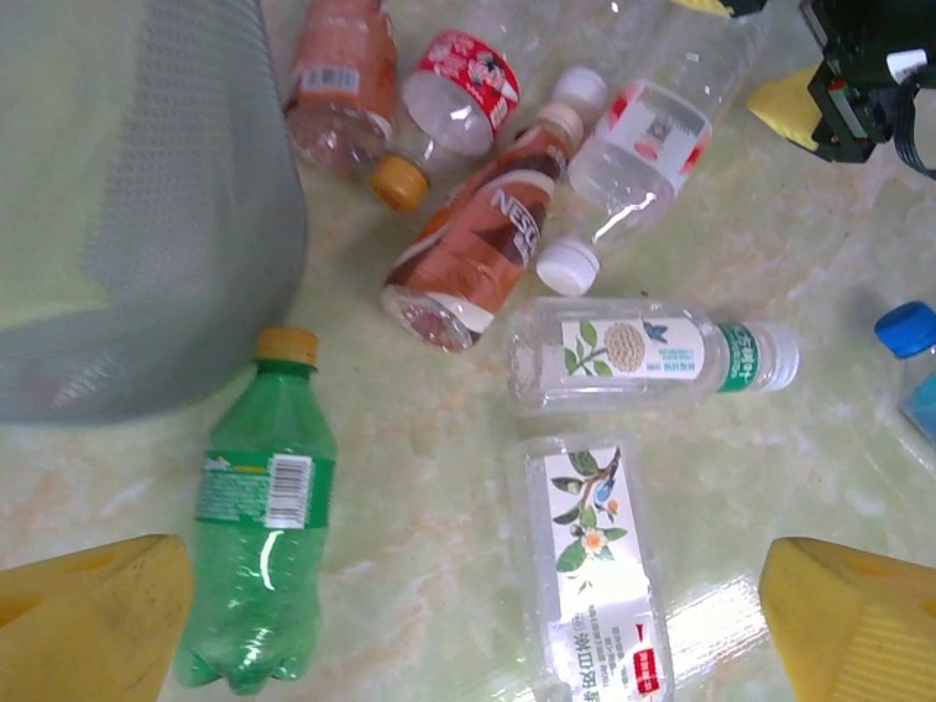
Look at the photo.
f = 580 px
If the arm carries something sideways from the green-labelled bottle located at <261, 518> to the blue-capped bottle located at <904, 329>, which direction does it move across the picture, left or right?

right

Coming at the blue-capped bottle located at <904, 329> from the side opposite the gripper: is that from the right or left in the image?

right

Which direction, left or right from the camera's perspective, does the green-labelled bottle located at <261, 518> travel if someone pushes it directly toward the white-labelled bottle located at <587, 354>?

right

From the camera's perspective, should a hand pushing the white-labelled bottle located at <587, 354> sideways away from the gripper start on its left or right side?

left

